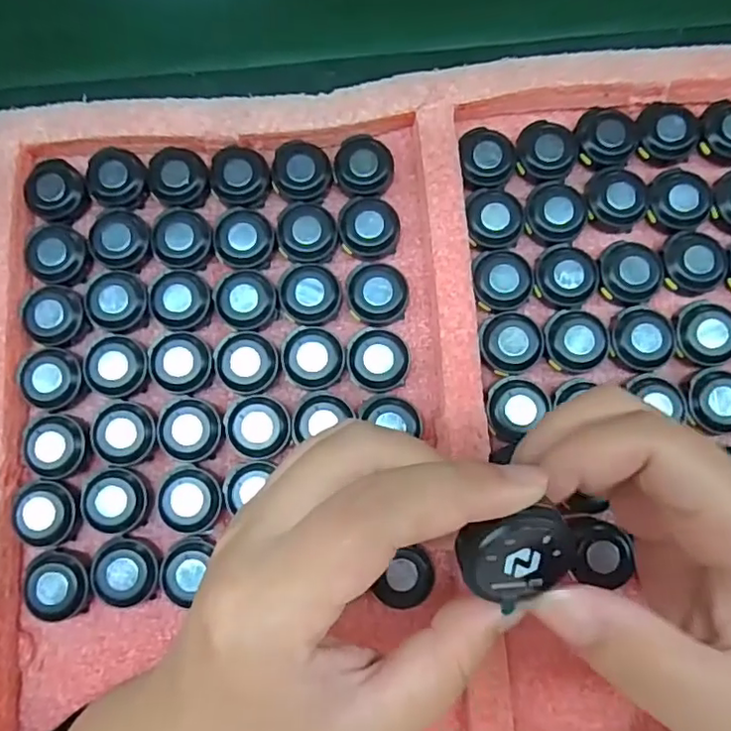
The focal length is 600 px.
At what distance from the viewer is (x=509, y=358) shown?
27.8 cm

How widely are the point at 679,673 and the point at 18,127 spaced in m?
0.35

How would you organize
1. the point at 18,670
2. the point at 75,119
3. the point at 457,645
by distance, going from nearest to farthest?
the point at 457,645 → the point at 18,670 → the point at 75,119

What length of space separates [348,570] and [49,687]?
0.22 m

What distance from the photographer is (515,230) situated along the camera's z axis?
28.7 centimetres

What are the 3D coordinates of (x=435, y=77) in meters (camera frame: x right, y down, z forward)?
(0.035, -0.143, 0.296)

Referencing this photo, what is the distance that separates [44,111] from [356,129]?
15.7 cm

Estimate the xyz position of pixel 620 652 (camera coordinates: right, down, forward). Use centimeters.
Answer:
(6.1, 6.9, 14.4)

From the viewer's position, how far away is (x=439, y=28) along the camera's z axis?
0.75 metres

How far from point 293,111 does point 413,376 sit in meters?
0.14

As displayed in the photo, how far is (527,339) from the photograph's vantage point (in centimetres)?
27.8

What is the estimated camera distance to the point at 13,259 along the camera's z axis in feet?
0.95

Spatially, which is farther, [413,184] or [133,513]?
[413,184]

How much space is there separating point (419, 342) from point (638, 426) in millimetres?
142

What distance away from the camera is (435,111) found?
294mm

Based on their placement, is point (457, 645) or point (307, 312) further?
point (307, 312)

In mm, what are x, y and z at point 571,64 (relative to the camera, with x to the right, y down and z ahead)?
(103, -150, 297)

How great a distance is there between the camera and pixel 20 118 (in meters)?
0.30

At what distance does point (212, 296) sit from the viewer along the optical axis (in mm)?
286

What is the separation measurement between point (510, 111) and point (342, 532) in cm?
25.1

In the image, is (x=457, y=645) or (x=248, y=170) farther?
(x=248, y=170)

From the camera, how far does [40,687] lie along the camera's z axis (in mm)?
269

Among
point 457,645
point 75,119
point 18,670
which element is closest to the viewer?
point 457,645
